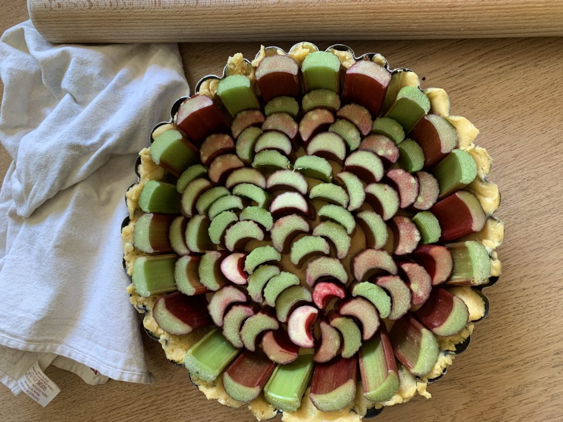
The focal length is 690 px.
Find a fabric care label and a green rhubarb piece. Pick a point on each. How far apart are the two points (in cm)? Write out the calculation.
Fabric care label: pixel (38, 385), depth ≈ 51.6 cm
Green rhubarb piece: pixel (289, 384), depth ≈ 46.1 cm
Offset in the image plane ≈ 18.7 cm
Depth offset = 51.6 − 46.1 = 5.5 cm
Distance = √(offset in the image plane² + depth offset²) = √(18.7² + 5.5²) = 19.5 cm
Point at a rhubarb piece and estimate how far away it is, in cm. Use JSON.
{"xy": [379, 368], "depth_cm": 45.1}
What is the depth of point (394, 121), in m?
0.48
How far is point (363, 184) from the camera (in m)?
0.49
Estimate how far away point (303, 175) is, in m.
0.49
